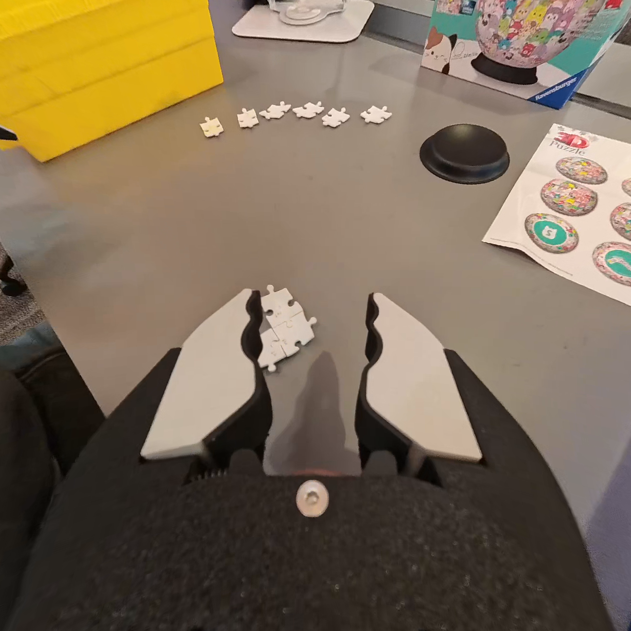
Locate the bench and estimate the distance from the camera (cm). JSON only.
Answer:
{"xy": [307, 212], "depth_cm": 26.6}

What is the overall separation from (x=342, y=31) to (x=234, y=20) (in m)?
0.218

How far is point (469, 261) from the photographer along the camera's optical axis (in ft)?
0.748

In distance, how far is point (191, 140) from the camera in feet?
1.089

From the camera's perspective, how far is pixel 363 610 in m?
0.038

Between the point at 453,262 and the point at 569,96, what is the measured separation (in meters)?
0.276

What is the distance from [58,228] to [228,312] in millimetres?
300

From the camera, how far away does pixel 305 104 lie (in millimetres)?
354

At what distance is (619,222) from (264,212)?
1.062ft

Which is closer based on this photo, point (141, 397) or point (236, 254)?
point (141, 397)

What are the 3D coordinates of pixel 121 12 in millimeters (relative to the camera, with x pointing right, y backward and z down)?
(-204, -278, -318)

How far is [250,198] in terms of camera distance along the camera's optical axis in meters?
0.279

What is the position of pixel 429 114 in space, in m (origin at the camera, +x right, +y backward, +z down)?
(0.141, -0.327, -0.248)

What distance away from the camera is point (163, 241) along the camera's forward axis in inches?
10.20

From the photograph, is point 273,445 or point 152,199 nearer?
point 273,445

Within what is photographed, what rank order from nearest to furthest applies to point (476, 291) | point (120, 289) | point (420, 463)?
point (420, 463)
point (476, 291)
point (120, 289)

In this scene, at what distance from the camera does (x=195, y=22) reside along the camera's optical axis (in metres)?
0.322

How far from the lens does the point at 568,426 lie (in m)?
0.168
